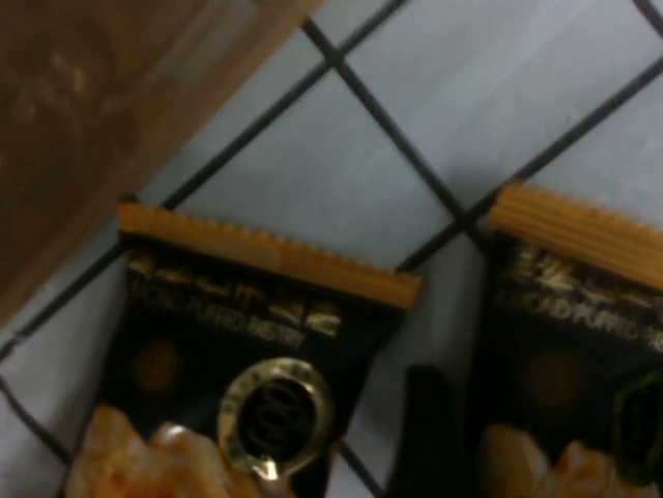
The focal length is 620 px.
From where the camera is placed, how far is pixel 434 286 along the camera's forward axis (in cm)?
12.5

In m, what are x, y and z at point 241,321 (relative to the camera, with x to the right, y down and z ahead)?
(-0.015, 0.011, 0.112)

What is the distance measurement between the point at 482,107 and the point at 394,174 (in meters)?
0.02

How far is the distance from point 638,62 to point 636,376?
5.8cm

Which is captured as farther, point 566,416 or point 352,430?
point 352,430

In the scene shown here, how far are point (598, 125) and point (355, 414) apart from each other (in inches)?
2.93

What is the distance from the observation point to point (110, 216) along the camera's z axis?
0.13m

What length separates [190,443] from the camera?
0.361ft

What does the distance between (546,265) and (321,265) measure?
0.129 ft

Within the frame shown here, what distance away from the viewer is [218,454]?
0.11 meters

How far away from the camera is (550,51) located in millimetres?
119

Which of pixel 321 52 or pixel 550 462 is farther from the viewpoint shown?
pixel 321 52

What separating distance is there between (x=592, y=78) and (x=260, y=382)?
0.08 m

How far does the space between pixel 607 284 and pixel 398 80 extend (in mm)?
54

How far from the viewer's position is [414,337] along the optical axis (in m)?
0.13

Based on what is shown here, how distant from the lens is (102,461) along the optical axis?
110mm

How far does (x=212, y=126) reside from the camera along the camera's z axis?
0.13 metres

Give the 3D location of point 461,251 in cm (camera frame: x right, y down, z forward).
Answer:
(2.6, -0.1, 12.4)

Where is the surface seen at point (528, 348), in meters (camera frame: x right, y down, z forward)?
(0.035, 0.016, 0.108)

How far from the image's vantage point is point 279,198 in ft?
0.42
